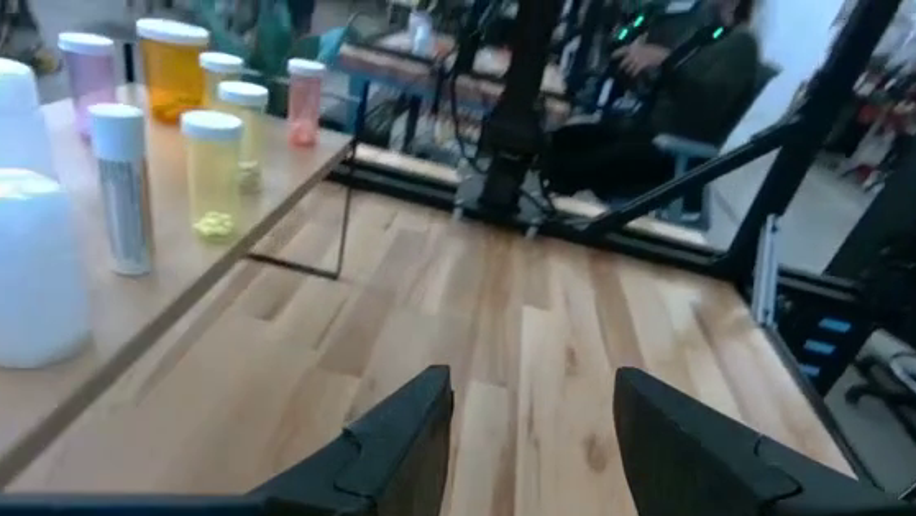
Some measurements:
Under 30 in from my fingertips to the white cap near (160, 30)?
yes
Robot self-check: advance 12 in in gripper direction; still short of the yellow bottle near (212, 129)?
no
In the wrist view, how should the gripper be shifted to sit in line with the yellow bottle near (212, 129) in inches? Round it.
It needs 6 in left and 2 in up.
